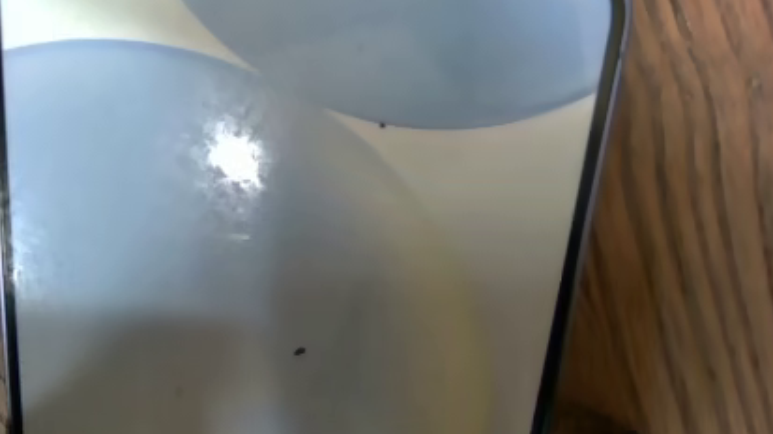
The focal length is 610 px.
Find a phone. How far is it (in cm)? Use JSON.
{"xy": [304, 100], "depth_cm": 7.8}
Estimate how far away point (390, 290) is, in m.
0.085
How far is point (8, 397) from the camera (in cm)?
9.5
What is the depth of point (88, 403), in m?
0.091
